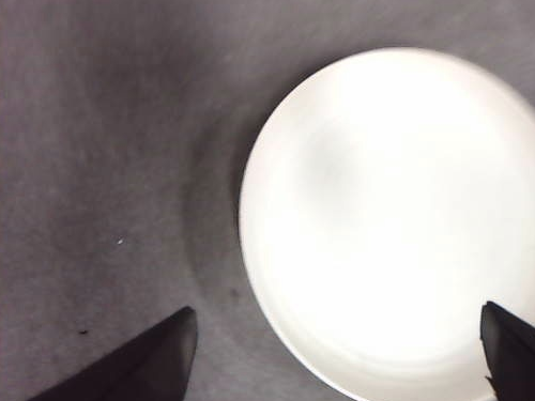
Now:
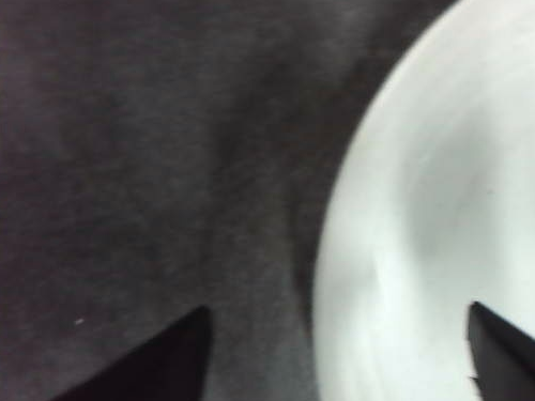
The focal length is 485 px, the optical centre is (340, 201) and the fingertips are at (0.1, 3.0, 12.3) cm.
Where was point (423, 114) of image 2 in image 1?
[292, 133]
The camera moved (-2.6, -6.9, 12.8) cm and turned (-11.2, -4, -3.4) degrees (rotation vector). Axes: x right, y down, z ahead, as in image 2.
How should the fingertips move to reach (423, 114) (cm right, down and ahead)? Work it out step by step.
In image 1: (292, 133)
Lens distortion: small
With the camera's turn undone = (292, 133) rotated by (11.2, 4, 3.4) degrees = (332, 31)
Shift in x = 332 - 423 = -91 px
Pixels from centre = 332 - 340 = -8 px
Depth = (focal length * move right - pixels from centre * move ahead) / shift = (485 * (-2.6) - (-8) * 12.8) / (-91) = (-1261 - (-102.4)) / (-91) = -1158.6 / (-91) = 12.7 cm
Right of the camera = (x - centre x) * depth / focal length = (423 - 340) * 12.7 / 485 = 2.2 cm
Down from the camera = (y - centre y) * depth / focal length = (114 - 201) * 12.7 / 485 = -2.3 cm
From the fingertips = (right, down, depth) - fingertips = (2.2, -2.3, 12.7) - (0.1, 3.0, 12.3) = (2.1, -5.3, 0.4) cm
If I closed now, would that point be between the fingertips? no
